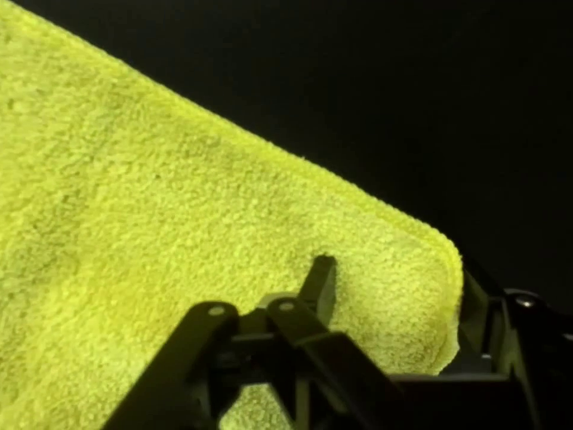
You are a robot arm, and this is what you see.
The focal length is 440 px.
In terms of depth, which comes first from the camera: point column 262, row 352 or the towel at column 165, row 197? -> point column 262, row 352
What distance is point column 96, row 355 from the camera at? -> approximately 14.3 centimeters
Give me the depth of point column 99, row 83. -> approximately 13.9 centimeters
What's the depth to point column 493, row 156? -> approximately 15.6 centimeters
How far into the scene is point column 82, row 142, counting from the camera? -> approximately 14.1 centimeters
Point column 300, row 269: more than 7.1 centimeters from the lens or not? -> yep
